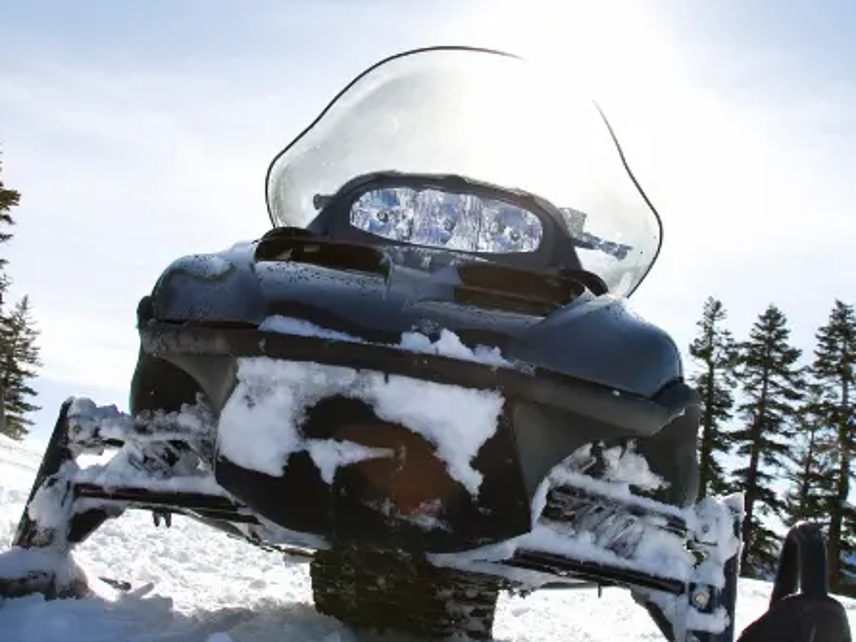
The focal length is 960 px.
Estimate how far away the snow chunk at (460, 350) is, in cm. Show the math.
Endpoints: (399, 343), (511, 363)
Real span ≈ 23.9 cm
Apparent span = √((511 − 399)² + (363 − 343)²) = 114 px
Distance = focal length × real span ÷ apparent span = 960 × 23.9 ÷ 114 = 201.3 cm
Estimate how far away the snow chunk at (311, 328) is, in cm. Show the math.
Endpoints: (259, 324), (362, 339)
Real span ≈ 22.2 cm
Apparent span = √((362 − 259)² + (339 − 324)²) = 104 px
Distance = focal length × real span ÷ apparent span = 960 × 22.2 ÷ 104 = 204.9 cm
